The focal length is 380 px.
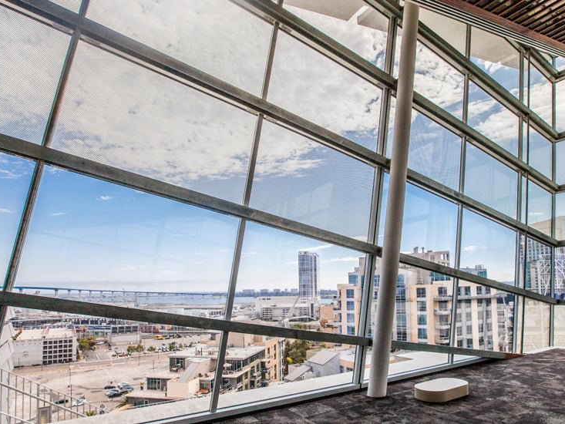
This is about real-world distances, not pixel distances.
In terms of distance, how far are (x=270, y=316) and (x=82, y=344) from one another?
2290mm

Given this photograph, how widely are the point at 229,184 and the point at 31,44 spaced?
2.51m

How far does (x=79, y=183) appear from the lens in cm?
421

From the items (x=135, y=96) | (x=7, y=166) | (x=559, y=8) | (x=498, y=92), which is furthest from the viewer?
(x=498, y=92)

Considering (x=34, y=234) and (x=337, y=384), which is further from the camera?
(x=337, y=384)

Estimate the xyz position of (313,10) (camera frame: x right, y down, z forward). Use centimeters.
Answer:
(50, -323, 613)

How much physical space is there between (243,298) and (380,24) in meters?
5.72

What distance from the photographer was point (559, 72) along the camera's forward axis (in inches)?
466

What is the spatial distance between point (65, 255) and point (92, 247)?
0.25 meters

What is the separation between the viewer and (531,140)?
10.8 metres

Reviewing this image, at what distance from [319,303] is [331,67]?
3904mm

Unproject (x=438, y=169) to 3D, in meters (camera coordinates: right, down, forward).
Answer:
(3.35, -0.92, 8.05)

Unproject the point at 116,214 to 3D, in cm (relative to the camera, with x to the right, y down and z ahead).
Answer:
(-186, 3, 444)

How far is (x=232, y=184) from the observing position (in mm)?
5181

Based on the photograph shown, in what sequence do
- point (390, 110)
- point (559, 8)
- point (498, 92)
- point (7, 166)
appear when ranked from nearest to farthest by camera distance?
point (7, 166), point (559, 8), point (390, 110), point (498, 92)

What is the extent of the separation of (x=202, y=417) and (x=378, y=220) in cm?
407

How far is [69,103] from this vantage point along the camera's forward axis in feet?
13.6

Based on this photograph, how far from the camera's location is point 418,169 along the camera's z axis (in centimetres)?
762

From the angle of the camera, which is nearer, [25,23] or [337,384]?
[25,23]

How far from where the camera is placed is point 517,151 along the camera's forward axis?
1022cm

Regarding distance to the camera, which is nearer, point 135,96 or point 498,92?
point 135,96

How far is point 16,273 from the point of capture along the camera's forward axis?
379cm

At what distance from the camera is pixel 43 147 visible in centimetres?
394
